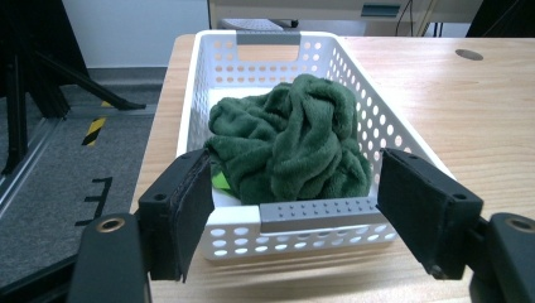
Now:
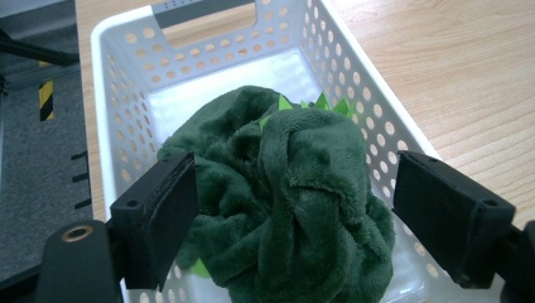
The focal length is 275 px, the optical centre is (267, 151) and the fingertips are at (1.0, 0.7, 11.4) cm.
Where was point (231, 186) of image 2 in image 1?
[260, 125]
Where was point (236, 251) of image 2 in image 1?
[257, 150]
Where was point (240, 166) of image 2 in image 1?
[269, 117]
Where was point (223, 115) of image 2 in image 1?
[263, 96]
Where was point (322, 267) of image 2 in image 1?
[317, 141]
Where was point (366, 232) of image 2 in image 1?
[350, 159]
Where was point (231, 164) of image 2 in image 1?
[263, 117]
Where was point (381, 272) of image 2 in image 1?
[358, 189]
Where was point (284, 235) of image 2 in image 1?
[296, 124]
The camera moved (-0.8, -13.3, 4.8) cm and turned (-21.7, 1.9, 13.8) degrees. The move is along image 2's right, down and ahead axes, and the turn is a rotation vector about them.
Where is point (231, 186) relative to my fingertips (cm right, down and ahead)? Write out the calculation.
Same point in image 1: (260, 125)
Lens distortion: small
Without the rotation = (260, 125) rotated by (21.7, -1.9, -13.8) degrees = (229, 15)
Parallax in y = 15 − 186 = -171 px
Pixels from centre = 15 − 151 = -136 px
Depth = (focal length × move down − pixels from centre × move ahead) ÷ parallax = (275 × (-13.3) − (-136) × 4.8) ÷ (-171) = (-3657.5 − (-652.8)) ÷ (-171) = -3004.7 ÷ (-171) = 17.6 cm
Right of the camera = (x − centre x) × depth ÷ focal length = (231 − 267) × 17.6 ÷ 275 = -2.3 cm
Down from the camera = (y − centre y) × depth ÷ focal length = (186 − 151) × 17.6 ÷ 275 = 2.2 cm
From the fingertips = (right, down, depth) − fingertips = (-2.3, 2.2, 17.6) − (1.0, 0.7, 11.4) = (-3.3, 1.5, 6.2) cm
Is that point where the fingertips would close? no
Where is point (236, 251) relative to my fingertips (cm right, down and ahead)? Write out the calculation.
Same point in image 1: (257, 150)
Lens distortion: small
Without the rotation = (257, 150) rotated by (21.7, -1.9, -13.8) degrees = (234, 45)
Parallax in y = 45 − 251 = -206 px
Pixels from centre = 45 − 151 = -106 px
Depth = (focal length × move down − pixels from centre × move ahead) ÷ parallax = (275 × (-13.3) − (-106) × 4.8) ÷ (-206) = (-3657.5 − (-508.8)) ÷ (-206) = -3148.7 ÷ (-206) = 15.3 cm
Right of the camera = (x − centre x) × depth ÷ focal length = (236 − 267) × 15.3 ÷ 275 = -1.7 cm
Down from the camera = (y − centre y) × depth ÷ focal length = (251 − 151) × 15.3 ÷ 275 = 5.6 cm
From the fingertips = (right, down, depth) − fingertips = (-1.7, 5.6, 15.3) − (1.0, 0.7, 11.4) = (-2.7, 4.9, 3.9) cm
Is that point where the fingertips would close? no
